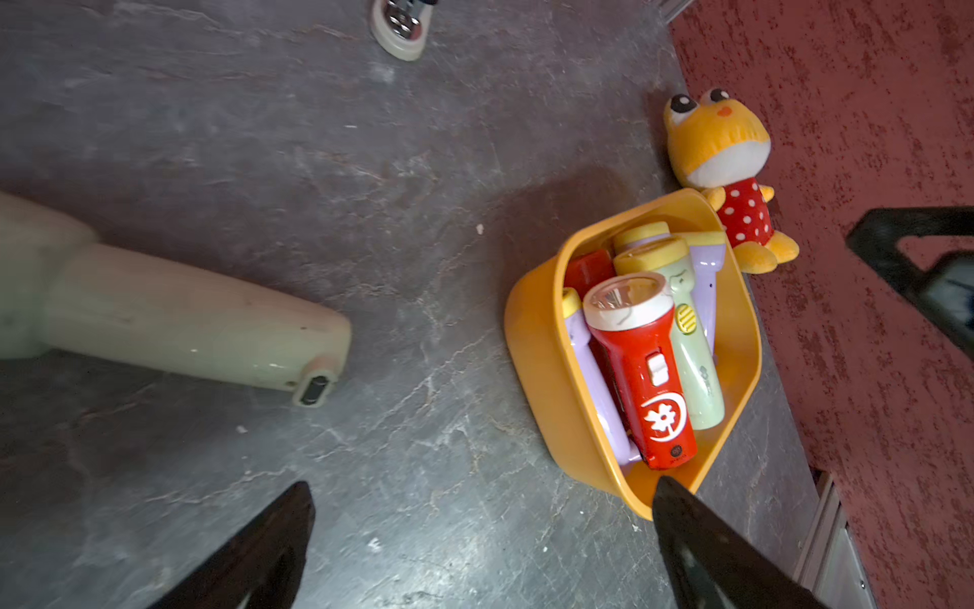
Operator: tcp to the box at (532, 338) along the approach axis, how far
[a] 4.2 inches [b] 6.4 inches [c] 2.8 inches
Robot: a
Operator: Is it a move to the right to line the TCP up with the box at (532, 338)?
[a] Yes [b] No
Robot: a
